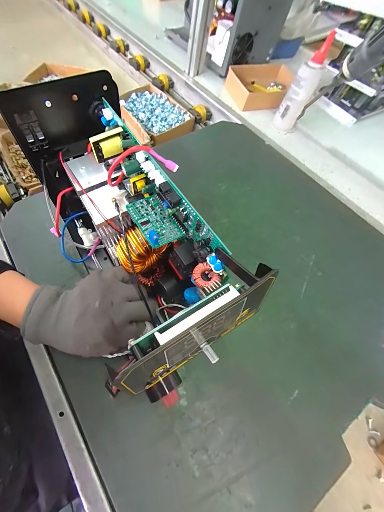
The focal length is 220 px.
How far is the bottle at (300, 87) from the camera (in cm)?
48.8
